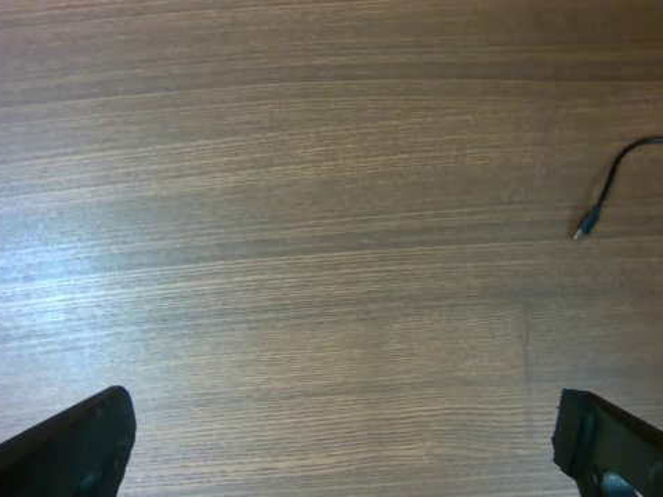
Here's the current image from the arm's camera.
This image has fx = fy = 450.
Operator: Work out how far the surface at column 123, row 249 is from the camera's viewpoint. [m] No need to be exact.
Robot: approximately 0.33 meters
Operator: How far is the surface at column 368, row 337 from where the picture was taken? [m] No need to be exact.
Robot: approximately 0.32 meters
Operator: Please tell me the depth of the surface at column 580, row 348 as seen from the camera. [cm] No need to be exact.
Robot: approximately 31 centimeters
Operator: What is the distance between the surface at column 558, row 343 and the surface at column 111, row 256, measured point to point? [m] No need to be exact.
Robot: approximately 0.33 meters
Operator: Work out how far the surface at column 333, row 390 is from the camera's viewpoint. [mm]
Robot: approximately 313 millimeters
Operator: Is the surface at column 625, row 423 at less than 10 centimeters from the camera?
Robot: yes
